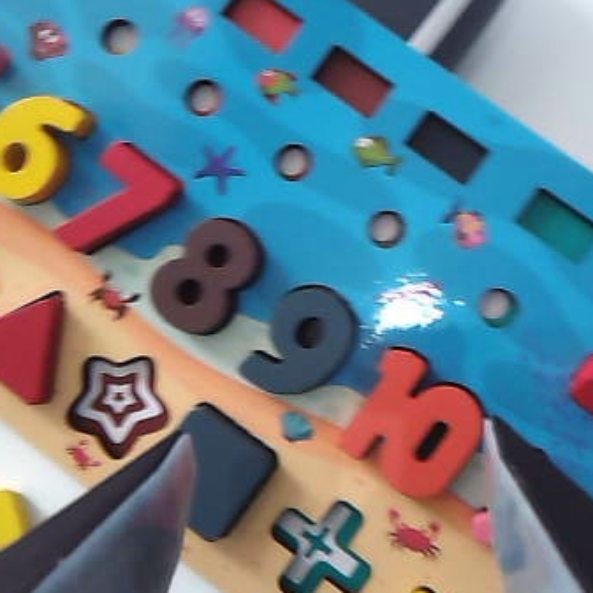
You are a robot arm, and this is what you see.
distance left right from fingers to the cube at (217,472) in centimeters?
Close to 4 cm left.
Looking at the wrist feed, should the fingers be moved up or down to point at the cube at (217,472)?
Down from the camera's view.
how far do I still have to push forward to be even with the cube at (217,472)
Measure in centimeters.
Something like 10 cm.
